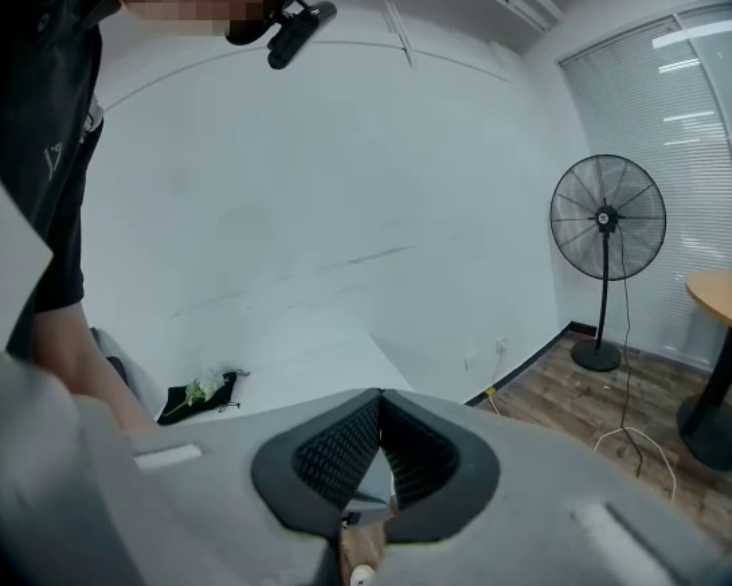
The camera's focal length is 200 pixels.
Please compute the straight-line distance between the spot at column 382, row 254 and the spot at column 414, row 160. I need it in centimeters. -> Looks like 44.1 centimeters.
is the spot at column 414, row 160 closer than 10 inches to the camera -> no
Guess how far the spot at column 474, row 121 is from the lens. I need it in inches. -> 31.9 inches or so.
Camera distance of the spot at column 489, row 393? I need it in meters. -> 1.145 meters.
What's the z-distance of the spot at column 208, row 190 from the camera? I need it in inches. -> Its depth is about 23.3 inches.
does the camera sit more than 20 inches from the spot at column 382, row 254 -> yes
